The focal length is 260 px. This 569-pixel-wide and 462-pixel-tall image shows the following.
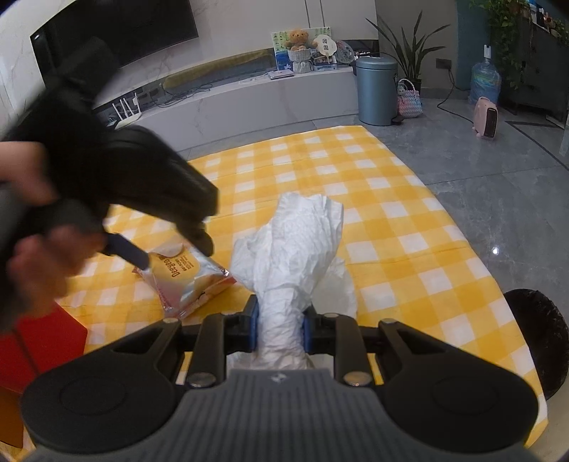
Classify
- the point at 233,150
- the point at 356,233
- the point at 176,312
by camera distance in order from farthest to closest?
the point at 233,150 > the point at 356,233 > the point at 176,312

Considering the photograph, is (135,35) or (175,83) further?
(175,83)

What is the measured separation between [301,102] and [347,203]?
138.5 centimetres

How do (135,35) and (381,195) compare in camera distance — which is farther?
(135,35)

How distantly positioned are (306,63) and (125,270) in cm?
157.7

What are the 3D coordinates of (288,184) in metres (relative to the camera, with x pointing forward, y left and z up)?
(0.349, -0.010, 0.073)

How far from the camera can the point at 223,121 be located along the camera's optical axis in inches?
58.09

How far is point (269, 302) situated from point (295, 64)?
167.7 cm

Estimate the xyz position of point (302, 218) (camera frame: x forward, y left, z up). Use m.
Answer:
(0.139, -0.011, 0.011)

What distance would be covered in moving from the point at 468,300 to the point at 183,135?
1676mm

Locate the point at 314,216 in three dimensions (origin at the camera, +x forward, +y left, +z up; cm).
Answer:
(13.9, -1.8, 1.2)

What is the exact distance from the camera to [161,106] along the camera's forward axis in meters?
1.439

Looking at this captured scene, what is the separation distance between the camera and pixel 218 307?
24.6 centimetres

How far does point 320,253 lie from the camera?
0.128m

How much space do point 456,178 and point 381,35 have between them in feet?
3.995

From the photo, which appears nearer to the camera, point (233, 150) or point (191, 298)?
point (191, 298)

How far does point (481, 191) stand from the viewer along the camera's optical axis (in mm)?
860

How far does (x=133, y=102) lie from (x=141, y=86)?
0.118m

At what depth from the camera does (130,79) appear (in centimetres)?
134.8

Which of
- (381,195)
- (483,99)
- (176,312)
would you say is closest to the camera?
(176,312)

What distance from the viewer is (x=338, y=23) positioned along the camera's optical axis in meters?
1.276

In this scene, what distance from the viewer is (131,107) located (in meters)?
1.448

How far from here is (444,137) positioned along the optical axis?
1.194 meters
